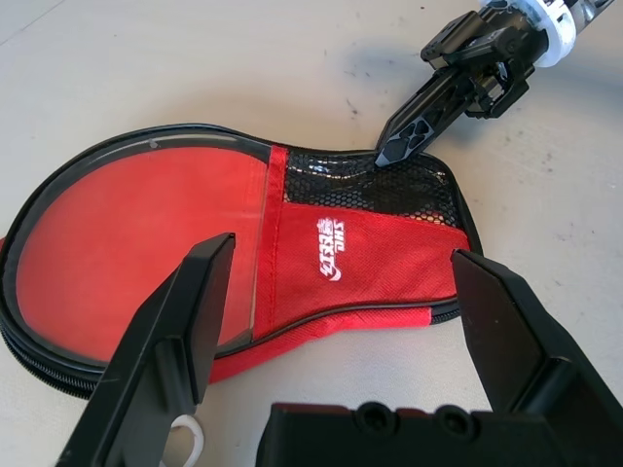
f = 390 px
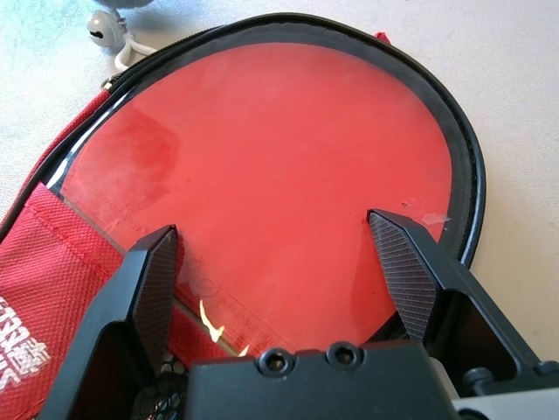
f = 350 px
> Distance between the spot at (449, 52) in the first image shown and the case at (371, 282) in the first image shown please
Roughly 14.0 cm
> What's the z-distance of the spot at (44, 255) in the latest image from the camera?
Roughly 12.6 cm
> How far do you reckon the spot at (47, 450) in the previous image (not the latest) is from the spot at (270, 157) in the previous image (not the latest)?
Roughly 20.0 cm
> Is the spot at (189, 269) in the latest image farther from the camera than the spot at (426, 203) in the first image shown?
No
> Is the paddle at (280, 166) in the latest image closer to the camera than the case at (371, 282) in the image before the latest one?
Yes
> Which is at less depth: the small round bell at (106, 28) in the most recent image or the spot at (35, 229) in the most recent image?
The spot at (35, 229) in the most recent image
